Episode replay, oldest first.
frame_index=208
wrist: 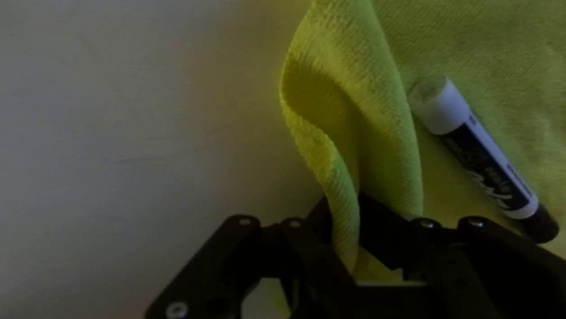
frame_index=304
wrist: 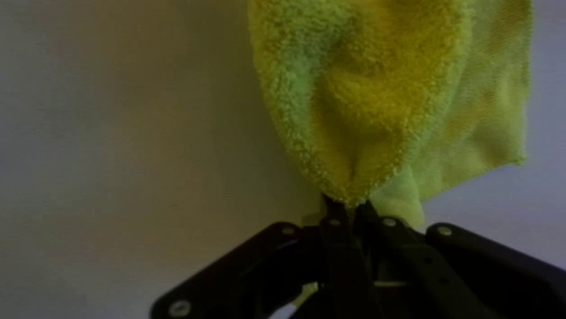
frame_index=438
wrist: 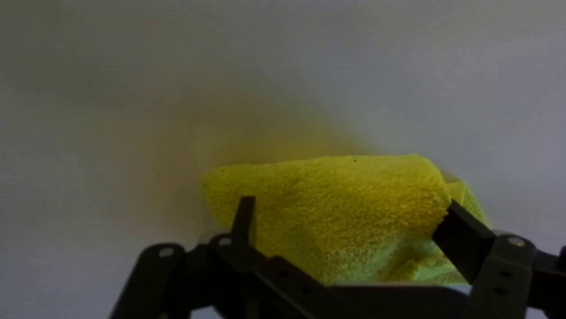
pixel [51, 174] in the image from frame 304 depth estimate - 170 mm
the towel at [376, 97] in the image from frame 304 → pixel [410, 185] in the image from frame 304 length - 84 mm
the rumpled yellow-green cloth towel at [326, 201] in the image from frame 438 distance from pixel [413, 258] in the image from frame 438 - 50 mm
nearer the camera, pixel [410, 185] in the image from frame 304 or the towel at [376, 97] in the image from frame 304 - the towel at [376, 97] in the image from frame 304
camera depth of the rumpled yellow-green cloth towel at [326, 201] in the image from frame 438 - 154 mm
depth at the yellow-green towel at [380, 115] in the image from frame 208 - 131 mm
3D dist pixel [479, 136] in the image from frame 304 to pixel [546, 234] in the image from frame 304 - 163 mm
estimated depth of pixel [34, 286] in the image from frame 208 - 161 mm
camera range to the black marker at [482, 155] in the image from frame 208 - 156 mm
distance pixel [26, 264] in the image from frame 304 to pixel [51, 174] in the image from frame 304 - 75 mm
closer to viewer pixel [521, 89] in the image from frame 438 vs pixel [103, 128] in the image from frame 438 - pixel [521, 89] in the image from frame 438
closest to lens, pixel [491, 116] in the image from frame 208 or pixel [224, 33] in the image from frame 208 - pixel [224, 33] in the image from frame 208
